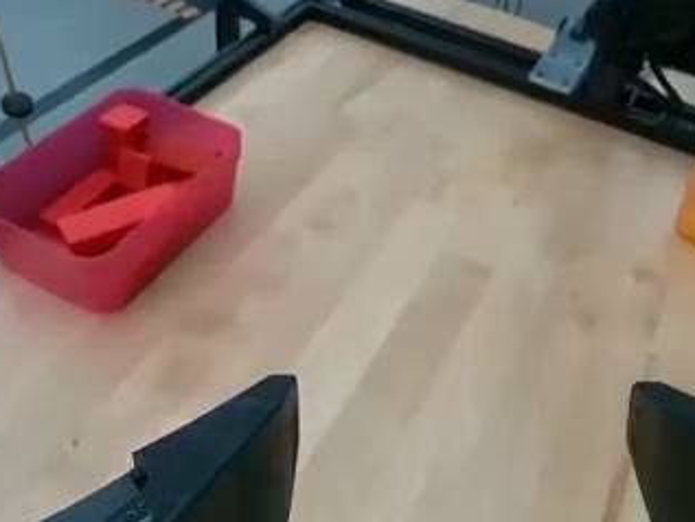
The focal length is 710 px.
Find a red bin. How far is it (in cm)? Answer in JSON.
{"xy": [99, 279], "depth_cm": 49.1}
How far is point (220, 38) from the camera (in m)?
0.815
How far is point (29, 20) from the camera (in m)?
2.558
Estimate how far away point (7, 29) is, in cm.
249.5
